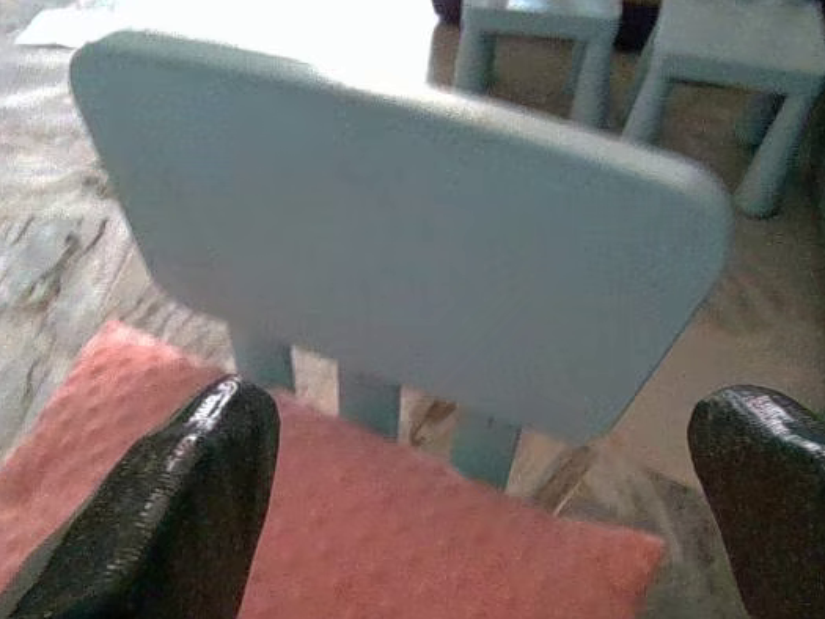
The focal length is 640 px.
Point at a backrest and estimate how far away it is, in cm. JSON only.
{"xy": [508, 261], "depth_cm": 33.3}
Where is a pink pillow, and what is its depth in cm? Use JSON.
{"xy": [421, 610], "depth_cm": 33.1}
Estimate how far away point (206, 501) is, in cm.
7.4
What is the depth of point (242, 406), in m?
0.088
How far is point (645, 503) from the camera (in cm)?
90.1
